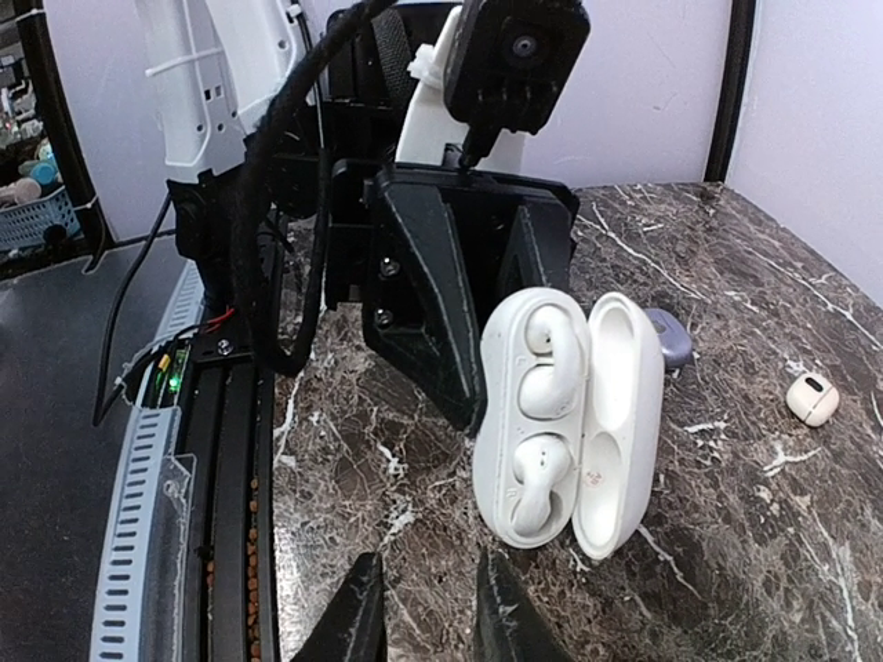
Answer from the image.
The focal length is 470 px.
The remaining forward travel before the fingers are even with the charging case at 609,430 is 2.2 centimetres.
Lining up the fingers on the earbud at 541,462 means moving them 2.6 centimetres right and 1.4 centimetres up.
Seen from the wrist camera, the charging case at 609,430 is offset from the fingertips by 4.2 centimetres right.
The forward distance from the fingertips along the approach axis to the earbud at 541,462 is 2.0 centimetres.
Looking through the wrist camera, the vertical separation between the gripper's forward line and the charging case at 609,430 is 2.2 centimetres up.
